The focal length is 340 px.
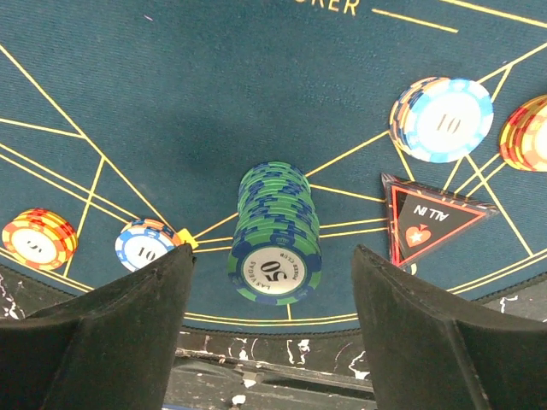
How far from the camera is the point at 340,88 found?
0.167 m

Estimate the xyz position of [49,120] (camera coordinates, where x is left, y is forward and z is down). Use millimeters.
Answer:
(123, 181, -48)

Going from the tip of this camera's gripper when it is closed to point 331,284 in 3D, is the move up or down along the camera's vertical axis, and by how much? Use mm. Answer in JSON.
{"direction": "down", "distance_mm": 33}

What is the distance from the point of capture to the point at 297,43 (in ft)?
0.515

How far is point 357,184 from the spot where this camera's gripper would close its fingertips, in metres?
0.075

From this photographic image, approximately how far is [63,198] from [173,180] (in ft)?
0.243

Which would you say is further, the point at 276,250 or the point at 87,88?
the point at 87,88

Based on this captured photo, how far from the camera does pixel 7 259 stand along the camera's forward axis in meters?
0.236

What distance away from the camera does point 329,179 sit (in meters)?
0.193

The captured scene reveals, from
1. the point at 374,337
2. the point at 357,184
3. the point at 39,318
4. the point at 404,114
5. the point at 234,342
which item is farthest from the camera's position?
the point at 234,342

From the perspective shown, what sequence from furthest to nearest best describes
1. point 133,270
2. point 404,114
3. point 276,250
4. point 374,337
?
1. point 133,270
2. point 404,114
3. point 276,250
4. point 374,337

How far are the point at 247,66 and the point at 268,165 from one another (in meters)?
0.051

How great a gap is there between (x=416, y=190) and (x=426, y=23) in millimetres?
82

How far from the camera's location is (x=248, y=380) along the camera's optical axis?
315mm

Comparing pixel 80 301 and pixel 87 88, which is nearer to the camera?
pixel 80 301

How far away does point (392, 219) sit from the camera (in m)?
0.196

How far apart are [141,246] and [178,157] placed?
6.5 centimetres

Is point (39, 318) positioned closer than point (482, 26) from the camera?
Yes

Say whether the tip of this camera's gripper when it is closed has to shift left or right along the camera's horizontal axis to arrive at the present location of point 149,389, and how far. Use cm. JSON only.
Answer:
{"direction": "left", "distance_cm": 3.6}

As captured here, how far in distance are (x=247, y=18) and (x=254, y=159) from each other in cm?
7.0

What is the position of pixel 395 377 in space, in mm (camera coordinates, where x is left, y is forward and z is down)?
(-35, 96, 49)

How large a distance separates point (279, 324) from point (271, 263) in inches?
5.40

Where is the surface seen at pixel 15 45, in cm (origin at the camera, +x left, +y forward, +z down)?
(12.6, 16.3, -8.0)

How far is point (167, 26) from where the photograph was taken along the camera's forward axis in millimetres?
155

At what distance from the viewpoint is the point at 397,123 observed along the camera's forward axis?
0.541ft

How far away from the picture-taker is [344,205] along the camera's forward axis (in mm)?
201

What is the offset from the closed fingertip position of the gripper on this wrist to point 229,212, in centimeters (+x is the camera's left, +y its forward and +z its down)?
(2.6, 5.8, -1.7)
